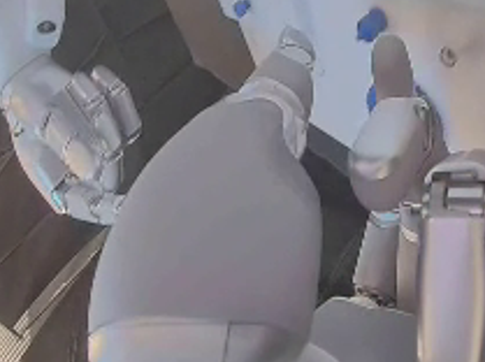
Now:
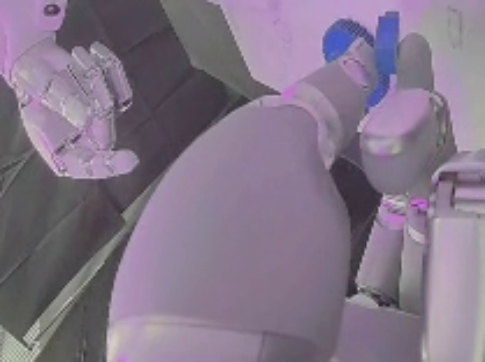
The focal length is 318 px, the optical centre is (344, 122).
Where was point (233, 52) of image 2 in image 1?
[247, 65]
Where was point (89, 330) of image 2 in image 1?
[80, 322]
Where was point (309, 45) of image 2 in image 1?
[347, 86]
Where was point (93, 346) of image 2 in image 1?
[82, 338]
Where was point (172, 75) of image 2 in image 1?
[170, 65]
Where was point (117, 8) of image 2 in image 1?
out of view
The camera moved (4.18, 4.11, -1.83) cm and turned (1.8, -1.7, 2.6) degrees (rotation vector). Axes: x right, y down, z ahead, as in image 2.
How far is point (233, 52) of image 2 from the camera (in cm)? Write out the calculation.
In image 1: (247, 65)
Lens distortion: too large to triangulate
Depth ≈ 46.4 cm
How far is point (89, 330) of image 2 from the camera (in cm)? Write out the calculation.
In image 1: (80, 322)
Lens distortion: too large to triangulate
Depth ≈ 84.5 cm
